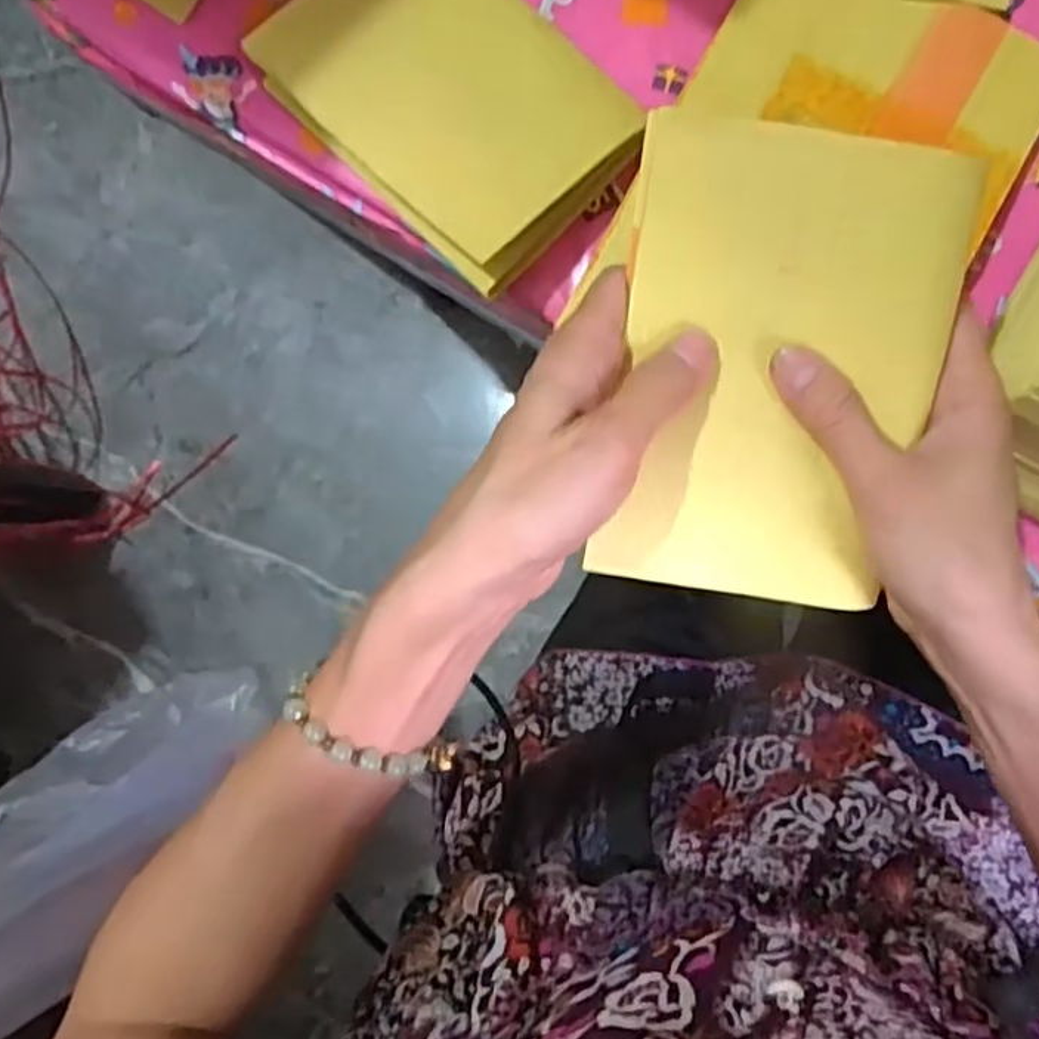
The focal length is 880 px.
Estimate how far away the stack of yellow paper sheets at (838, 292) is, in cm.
31.2
